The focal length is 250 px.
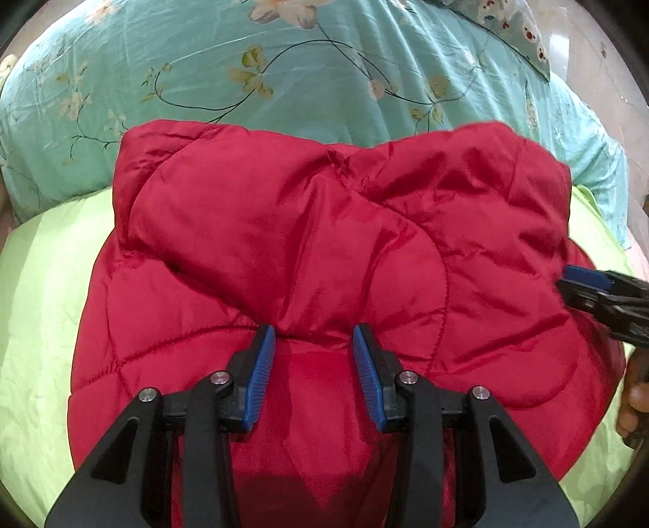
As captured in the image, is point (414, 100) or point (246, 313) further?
point (414, 100)

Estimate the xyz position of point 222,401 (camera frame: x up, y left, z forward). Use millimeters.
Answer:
(-42, 29, 66)

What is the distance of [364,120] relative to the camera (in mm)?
279

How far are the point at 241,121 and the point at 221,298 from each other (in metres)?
0.243

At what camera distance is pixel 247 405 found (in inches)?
2.59

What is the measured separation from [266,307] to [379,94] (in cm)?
28.3

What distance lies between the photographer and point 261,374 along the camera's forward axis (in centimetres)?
8.4

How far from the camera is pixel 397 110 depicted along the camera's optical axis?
0.861 ft

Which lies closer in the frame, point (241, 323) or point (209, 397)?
point (209, 397)

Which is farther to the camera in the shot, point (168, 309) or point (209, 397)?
point (168, 309)

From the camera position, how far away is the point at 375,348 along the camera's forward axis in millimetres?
93

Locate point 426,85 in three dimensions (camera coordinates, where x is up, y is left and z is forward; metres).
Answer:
(0.224, -0.139, 0.227)

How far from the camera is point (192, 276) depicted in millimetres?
119

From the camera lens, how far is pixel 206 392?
0.214ft

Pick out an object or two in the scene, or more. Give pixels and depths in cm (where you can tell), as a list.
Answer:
- teal floral quilt [308, 69]: 22.8 cm
- light green bedsheet [36, 308]
- red quilted jacket [308, 252]: 12.2 cm

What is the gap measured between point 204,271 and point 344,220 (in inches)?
2.95

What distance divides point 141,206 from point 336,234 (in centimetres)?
11.4

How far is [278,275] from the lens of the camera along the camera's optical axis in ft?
0.396
